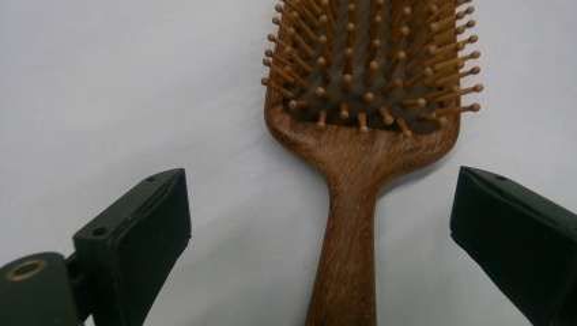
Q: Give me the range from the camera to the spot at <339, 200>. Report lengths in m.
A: 0.114 meters, roughly.
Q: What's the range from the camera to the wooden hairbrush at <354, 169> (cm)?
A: Estimated at 11.6 centimeters.
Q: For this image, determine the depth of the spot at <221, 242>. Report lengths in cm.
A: 12.4 centimeters from the camera.
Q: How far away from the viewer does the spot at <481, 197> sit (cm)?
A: I'd estimate 7.8 centimeters.
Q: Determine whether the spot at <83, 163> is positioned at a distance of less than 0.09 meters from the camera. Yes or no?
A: No
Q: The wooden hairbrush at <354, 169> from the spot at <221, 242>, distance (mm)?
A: Around 63 millimeters, point to point.
